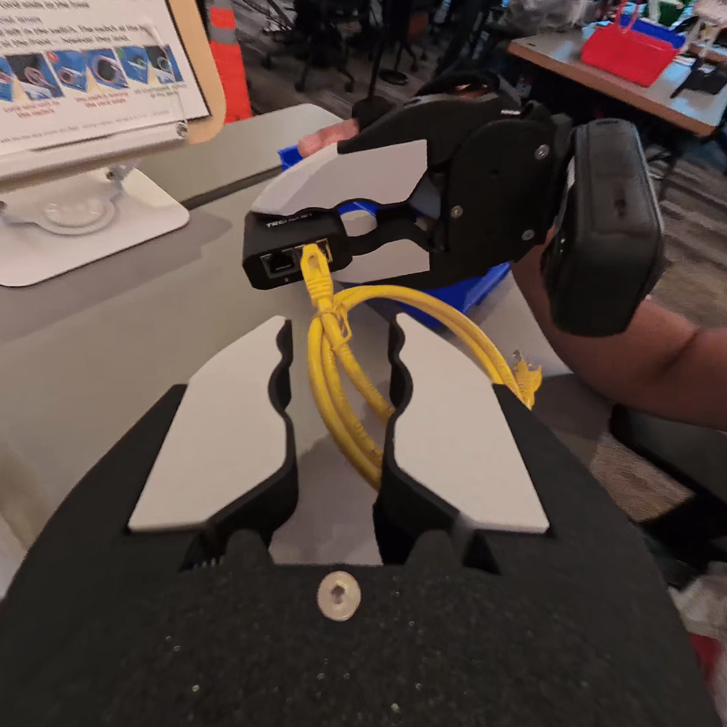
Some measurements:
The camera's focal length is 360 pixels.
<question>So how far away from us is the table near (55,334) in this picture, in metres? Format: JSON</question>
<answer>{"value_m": 0.337}</answer>
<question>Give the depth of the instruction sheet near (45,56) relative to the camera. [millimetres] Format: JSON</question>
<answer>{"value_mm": 273}</answer>
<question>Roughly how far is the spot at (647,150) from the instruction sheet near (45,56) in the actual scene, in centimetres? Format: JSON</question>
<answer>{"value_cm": 380.3}</answer>
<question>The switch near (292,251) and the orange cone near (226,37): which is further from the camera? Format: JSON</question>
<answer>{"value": "orange cone"}</answer>
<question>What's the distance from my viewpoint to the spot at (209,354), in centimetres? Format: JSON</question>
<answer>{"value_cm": 36.4}</answer>
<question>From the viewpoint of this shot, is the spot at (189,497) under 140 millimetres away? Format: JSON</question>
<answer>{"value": true}</answer>
